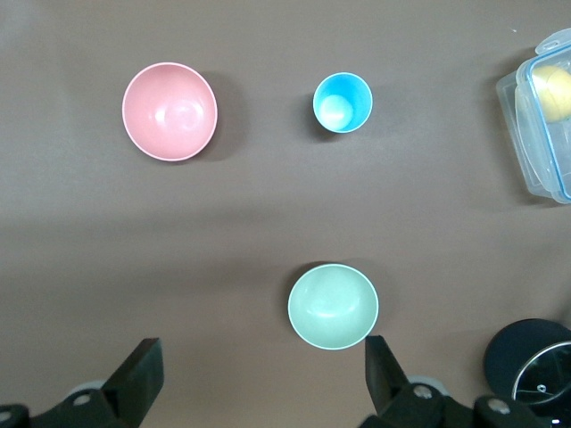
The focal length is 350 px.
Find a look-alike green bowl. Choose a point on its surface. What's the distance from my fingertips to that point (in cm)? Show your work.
Where the fingertips would meet: at (265, 341), depth ≈ 16.4 cm
Look-alike green bowl: at (333, 306), depth ≈ 56.5 cm
Ahead = object depth − fingertip depth = 56.5 − 16.4 = 40.1 cm
Right of the fingertips ≈ 8.5 cm
Down from the fingertips ≈ 8.9 cm
Distance = √(ahead² + right² + down²) = √(40.1² + 8.5² + 8.9²) = 41.9 cm
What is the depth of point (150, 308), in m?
0.579
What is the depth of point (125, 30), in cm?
52.0
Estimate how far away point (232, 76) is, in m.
0.525
